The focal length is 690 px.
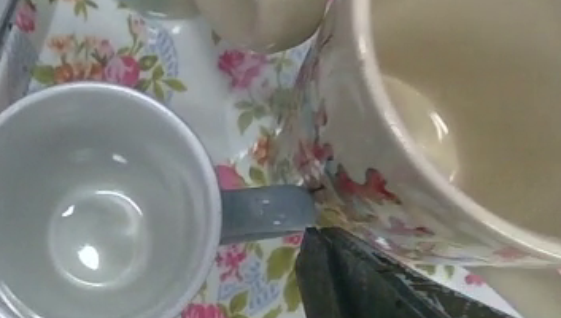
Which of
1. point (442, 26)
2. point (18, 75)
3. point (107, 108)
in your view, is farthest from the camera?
point (18, 75)

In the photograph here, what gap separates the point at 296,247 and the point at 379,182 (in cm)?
11.6

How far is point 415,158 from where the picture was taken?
13.2cm

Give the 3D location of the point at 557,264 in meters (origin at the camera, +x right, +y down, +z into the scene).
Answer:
(0.050, 0.019, 0.141)

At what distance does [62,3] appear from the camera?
268 millimetres

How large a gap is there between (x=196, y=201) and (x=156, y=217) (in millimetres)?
24

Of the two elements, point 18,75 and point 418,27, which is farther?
point 18,75

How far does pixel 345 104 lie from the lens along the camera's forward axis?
0.484ft

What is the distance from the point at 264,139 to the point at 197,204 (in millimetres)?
94

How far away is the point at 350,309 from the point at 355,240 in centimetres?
1.5

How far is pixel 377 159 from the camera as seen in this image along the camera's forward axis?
14.5 cm

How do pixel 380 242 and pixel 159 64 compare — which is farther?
pixel 159 64

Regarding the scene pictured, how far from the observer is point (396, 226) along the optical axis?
0.168 meters

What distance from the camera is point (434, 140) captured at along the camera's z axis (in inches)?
10.82

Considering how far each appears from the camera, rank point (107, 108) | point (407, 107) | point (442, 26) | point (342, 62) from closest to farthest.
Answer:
1. point (342, 62)
2. point (107, 108)
3. point (442, 26)
4. point (407, 107)

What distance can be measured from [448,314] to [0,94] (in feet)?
0.651

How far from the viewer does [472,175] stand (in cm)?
26.1

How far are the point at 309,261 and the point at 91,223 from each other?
7.7 centimetres

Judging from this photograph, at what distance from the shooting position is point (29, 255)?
7.31 inches

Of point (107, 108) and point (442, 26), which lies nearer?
point (107, 108)

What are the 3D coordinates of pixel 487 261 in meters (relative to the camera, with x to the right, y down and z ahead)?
(0.045, 0.023, 0.166)

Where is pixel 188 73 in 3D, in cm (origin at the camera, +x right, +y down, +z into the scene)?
(-3.7, -3.4, 27.1)

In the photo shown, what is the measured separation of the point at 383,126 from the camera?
134 millimetres
